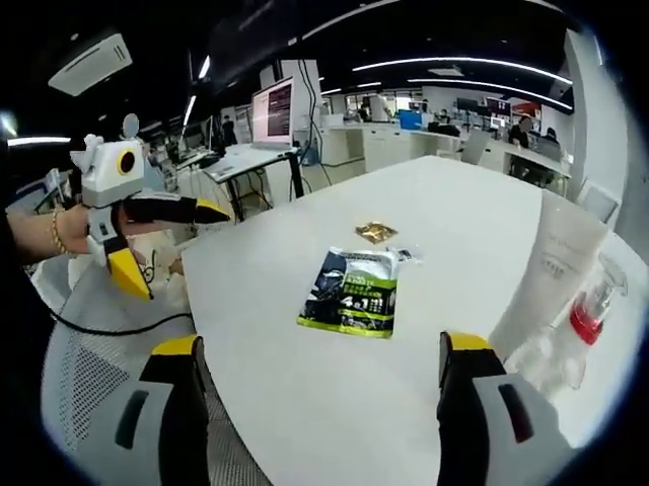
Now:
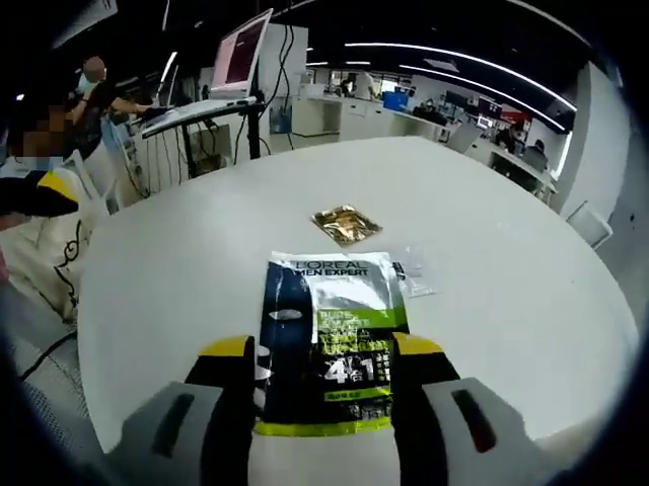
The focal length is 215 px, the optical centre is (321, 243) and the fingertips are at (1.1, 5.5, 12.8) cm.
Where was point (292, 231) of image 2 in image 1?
[340, 238]
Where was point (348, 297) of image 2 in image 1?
[365, 270]
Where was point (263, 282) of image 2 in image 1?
[323, 261]
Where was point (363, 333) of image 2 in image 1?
[368, 287]
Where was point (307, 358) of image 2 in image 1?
[335, 293]
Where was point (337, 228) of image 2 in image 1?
[370, 234]
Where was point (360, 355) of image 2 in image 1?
[362, 297]
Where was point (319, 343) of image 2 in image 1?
[343, 287]
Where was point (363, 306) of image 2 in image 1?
[373, 275]
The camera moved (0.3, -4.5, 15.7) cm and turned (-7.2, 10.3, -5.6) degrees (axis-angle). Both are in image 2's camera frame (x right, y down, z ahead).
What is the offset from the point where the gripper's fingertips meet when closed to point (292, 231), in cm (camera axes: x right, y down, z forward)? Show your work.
In image 1: (340, 238)
Lens distortion: small
Corrected for the turn = (340, 238) rotated by (7.2, -10.3, 5.6) degrees = (303, 211)
Parallax in y = 211 - 231 = -20 px
Pixels from centre = 211 - 243 = -32 px
Depth = (focal length × move down - pixels from centre × move ahead) / parallax = (215 × (-4.5) - (-32) × 15.7) / (-20) = (-967.5 - (-502.4)) / (-20) = -465.1 / (-20) = 23.3 cm
Right of the camera = (x - centre x) × depth / focal length = (292 - 321) × 23.3 / 215 = -3.1 cm
Down from the camera = (y - centre y) × depth / focal length = (231 - 243) × 23.3 / 215 = -1.3 cm
From the fingertips = (right, down, depth) - fingertips = (-3.1, -1.3, 23.3) - (1.1, 5.5, 12.8) = (-4.2, -6.8, 10.5) cm
Would closing now pinch that exact spot? no
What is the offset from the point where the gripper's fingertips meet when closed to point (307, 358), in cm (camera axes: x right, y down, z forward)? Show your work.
In image 1: (335, 293)
Lens distortion: too large to triangulate
Depth ≈ 13.3 cm
Right of the camera ≈ -1.0 cm
Down from the camera ≈ 8.0 cm
From the fingertips = (right, down, depth) - fingertips = (-1.0, 8.0, 13.3) - (1.1, 5.5, 12.8) = (-2.1, 2.5, 0.5) cm
Would closing now pinch that exact spot? no
